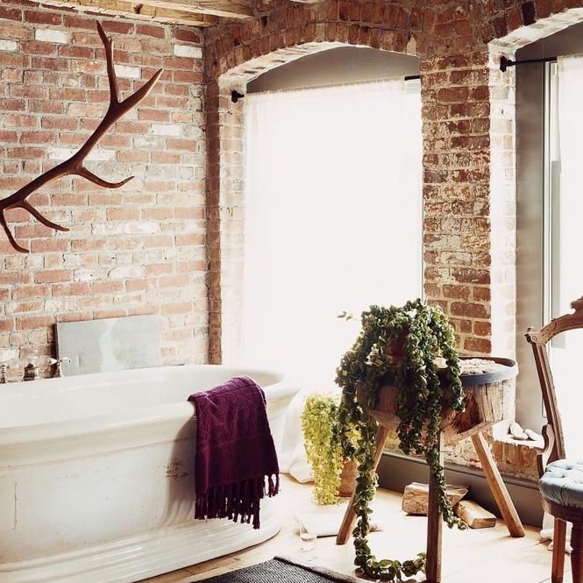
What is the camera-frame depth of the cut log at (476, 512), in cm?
422.7
